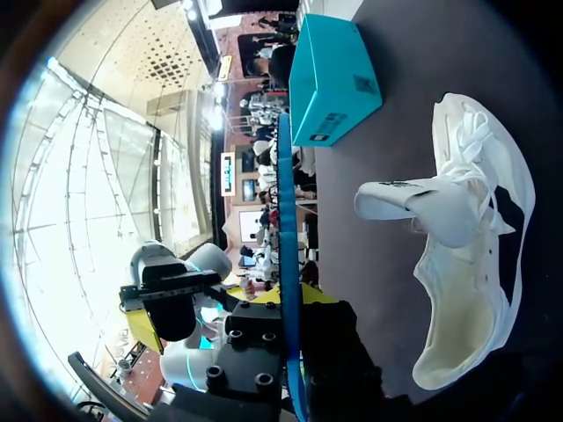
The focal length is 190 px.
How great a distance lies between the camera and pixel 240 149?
6145mm

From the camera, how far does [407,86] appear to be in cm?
21.1

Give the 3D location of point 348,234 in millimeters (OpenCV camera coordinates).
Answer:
(164, 54, 541)

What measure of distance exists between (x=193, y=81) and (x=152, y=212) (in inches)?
183.45

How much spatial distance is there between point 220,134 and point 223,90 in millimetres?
1719

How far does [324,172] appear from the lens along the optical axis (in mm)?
753

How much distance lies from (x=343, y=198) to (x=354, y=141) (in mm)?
184

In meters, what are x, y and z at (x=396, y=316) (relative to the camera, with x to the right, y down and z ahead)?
(0.205, 0.202, 0.291)

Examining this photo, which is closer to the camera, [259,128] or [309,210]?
[309,210]

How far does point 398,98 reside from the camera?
9.57 inches

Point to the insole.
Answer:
(286, 221)

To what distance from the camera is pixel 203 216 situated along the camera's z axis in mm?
6671

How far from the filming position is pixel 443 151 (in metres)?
0.128

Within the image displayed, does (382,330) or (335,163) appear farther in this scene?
(335,163)

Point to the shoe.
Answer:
[471,265]

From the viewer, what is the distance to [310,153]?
7.196 ft

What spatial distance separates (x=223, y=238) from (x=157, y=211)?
297.9cm

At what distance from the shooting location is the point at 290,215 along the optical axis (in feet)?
0.262

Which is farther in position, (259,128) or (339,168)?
(259,128)
